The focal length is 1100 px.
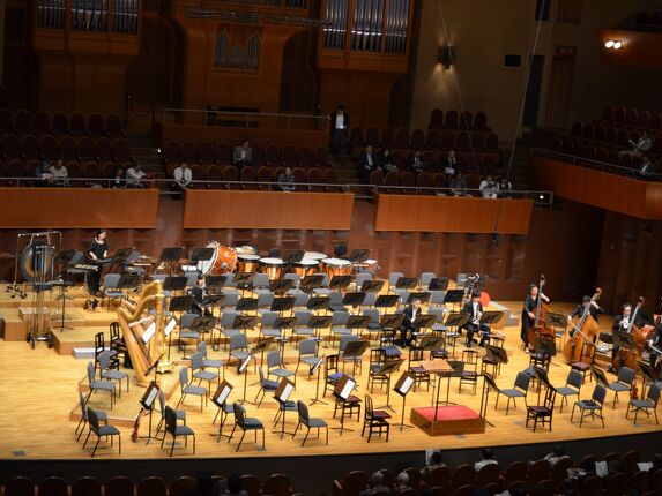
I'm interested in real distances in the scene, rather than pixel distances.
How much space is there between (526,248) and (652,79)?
5.64 metres

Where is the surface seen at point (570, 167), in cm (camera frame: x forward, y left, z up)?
(1983, -433, 146)

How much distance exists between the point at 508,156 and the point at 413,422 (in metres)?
9.47

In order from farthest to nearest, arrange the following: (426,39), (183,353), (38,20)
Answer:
(426,39), (38,20), (183,353)

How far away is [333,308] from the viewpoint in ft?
52.5

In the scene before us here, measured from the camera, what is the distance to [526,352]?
1664 centimetres

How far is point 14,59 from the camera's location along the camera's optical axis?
19001 millimetres

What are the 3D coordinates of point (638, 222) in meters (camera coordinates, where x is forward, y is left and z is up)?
(19.34, -5.43, 0.46)

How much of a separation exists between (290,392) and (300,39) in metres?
10.5

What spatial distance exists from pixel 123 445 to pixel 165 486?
8.38 ft

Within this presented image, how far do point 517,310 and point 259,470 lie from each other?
9.96 metres

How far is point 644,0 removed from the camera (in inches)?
885

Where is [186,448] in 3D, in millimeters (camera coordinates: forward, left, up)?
(11603, 1528, -2121)

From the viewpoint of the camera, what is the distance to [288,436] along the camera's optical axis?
12.3 meters

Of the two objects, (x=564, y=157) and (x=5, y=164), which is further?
(x=564, y=157)

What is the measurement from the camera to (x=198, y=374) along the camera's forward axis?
42.2 feet

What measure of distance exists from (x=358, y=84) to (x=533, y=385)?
823cm

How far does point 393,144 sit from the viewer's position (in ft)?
66.7

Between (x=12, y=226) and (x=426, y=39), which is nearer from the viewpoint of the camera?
(x=12, y=226)

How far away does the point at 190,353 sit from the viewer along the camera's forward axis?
14.7 meters

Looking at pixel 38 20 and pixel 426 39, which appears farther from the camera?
pixel 426 39

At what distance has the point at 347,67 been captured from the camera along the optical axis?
20499 mm

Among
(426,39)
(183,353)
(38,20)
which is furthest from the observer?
(426,39)
